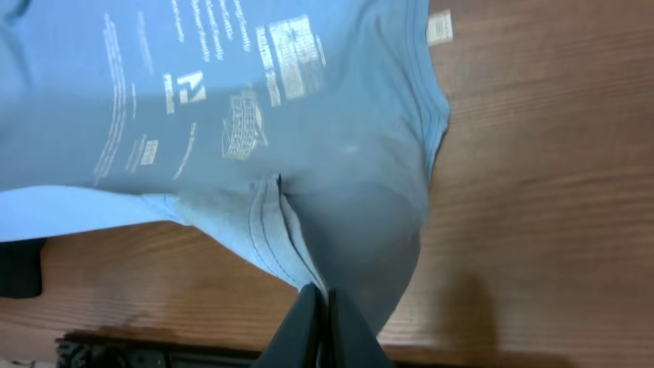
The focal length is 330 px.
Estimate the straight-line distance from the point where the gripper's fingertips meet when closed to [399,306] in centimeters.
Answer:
31.2

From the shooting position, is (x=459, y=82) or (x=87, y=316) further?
(x=87, y=316)

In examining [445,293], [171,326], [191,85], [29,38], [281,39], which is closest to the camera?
[445,293]

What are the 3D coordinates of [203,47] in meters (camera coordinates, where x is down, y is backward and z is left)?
(-0.175, -0.427, 0.156)

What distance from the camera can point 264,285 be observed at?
17.10 inches

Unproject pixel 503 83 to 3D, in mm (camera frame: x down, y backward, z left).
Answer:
(-96, -319, -174)

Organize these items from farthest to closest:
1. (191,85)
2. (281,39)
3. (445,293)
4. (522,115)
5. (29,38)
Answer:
(29,38)
(191,85)
(281,39)
(445,293)
(522,115)

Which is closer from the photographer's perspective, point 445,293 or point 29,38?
point 445,293

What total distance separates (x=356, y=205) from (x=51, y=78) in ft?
1.754

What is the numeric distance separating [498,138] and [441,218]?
97mm

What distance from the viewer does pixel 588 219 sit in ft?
1.007

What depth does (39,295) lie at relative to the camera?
59.6 cm

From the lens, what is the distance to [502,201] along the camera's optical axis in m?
0.330

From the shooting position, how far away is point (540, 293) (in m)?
0.327

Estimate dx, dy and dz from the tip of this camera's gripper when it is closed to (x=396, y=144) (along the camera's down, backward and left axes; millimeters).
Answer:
(-75, -258, -78)

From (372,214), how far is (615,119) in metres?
0.236

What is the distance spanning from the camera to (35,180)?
512 mm

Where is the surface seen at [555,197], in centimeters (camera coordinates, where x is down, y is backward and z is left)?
(1.5, -31.4, -22.1)

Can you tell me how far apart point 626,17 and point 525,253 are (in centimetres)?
22.4

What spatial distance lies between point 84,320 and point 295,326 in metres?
0.674

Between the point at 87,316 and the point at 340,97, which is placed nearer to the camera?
the point at 340,97

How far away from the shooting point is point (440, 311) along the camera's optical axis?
0.361 m

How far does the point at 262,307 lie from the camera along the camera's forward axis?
0.439 meters

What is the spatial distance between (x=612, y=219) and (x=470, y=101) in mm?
167

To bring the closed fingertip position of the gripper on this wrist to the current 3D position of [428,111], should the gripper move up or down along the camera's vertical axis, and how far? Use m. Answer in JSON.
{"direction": "up", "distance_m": 0.108}

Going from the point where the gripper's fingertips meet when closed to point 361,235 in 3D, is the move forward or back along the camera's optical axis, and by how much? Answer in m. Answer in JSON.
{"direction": "forward", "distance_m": 0.257}

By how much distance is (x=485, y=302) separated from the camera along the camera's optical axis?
0.344 metres
